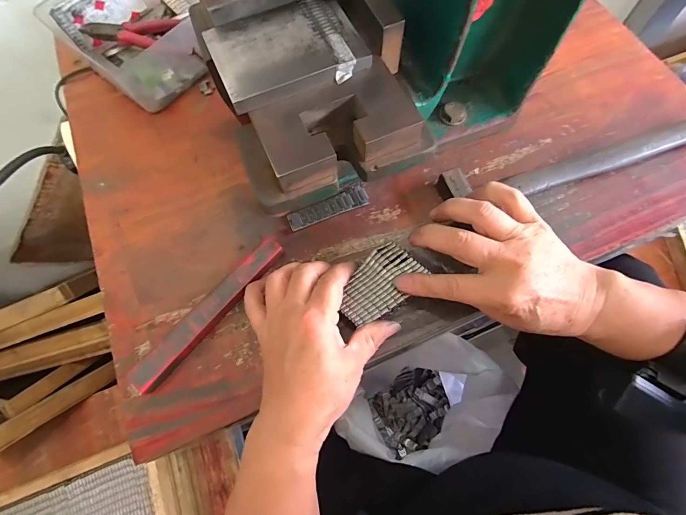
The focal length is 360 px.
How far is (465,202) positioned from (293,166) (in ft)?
0.40

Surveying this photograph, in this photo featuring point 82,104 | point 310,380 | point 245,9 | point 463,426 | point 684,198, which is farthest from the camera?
point 463,426

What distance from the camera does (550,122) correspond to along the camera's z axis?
0.36 metres

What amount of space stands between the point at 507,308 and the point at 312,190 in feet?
0.50

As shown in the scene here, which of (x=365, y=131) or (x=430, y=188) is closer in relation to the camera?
(x=365, y=131)

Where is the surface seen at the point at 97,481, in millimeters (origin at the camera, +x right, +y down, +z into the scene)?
(-263, 240, 382)

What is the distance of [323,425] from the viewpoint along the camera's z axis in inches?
8.86

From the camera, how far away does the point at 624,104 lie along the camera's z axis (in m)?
0.36

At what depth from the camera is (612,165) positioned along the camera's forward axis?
1.041ft

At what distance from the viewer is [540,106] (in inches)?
14.36

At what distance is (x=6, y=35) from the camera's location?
42.4 centimetres

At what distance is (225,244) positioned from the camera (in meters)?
0.32

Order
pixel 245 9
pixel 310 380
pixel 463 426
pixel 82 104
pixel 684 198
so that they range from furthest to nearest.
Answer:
pixel 463 426 → pixel 82 104 → pixel 684 198 → pixel 245 9 → pixel 310 380

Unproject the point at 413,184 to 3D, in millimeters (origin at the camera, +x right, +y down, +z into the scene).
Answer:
(66, -68, 333)

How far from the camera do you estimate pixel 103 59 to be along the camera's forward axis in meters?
0.38

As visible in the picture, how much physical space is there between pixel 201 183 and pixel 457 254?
246mm

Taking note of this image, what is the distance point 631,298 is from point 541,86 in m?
0.24

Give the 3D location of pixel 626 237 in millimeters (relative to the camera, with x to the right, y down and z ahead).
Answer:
(247, -17, 310)

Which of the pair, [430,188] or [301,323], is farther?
[430,188]

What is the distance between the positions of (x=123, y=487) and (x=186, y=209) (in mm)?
305

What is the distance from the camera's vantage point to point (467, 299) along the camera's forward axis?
251 millimetres

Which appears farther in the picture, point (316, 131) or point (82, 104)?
point (82, 104)

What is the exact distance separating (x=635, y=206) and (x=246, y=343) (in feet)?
1.18
